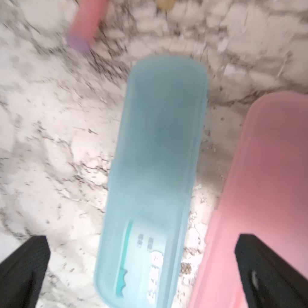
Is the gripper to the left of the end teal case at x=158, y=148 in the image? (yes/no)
Yes
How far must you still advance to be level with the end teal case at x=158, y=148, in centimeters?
10.8 cm
